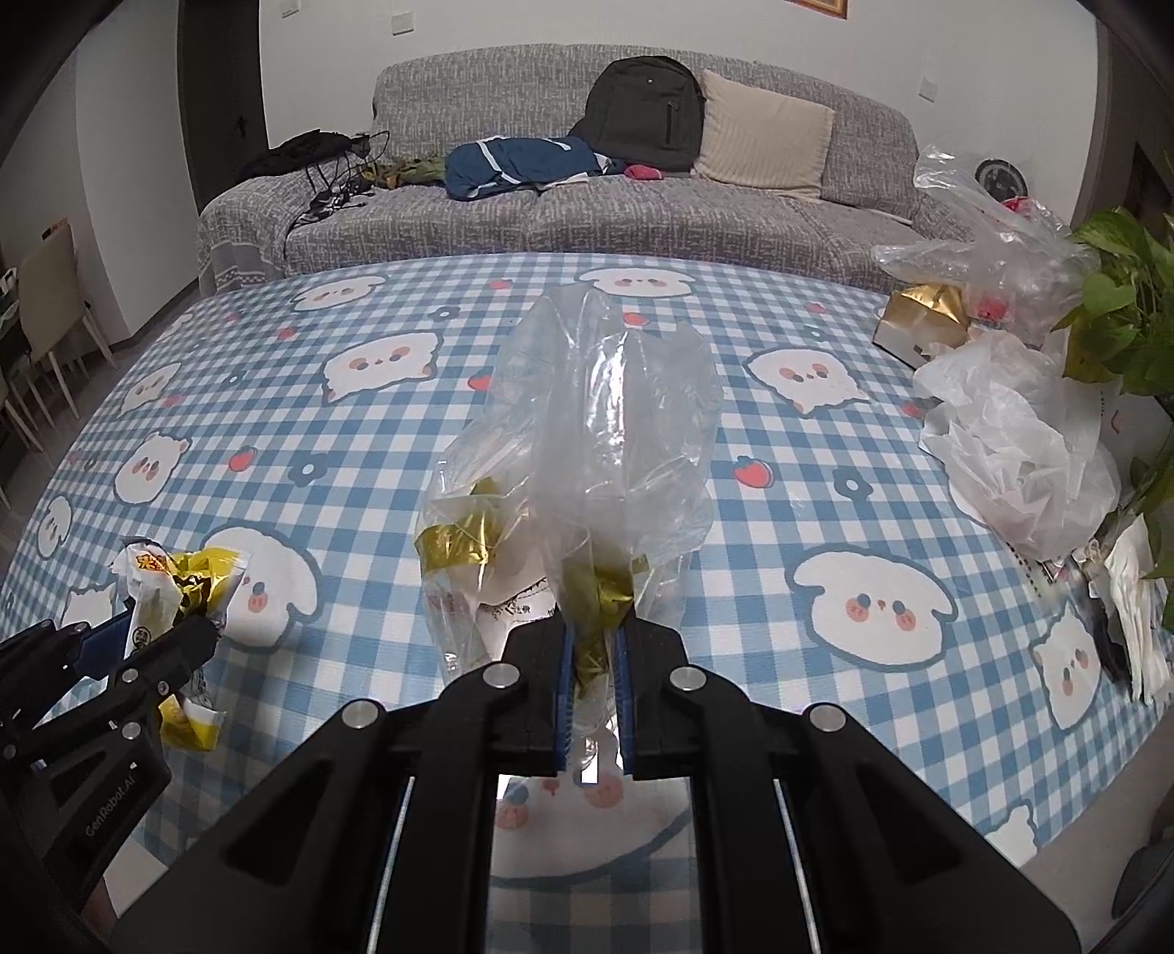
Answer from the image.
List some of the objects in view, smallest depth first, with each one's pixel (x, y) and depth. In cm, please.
gold box: [916, 318], 33.3 cm
blue jacket: [493, 165], 91.0 cm
beige pillow: [761, 138], 99.2 cm
black backpack: [649, 110], 99.2 cm
gray sofa: [442, 102], 101.1 cm

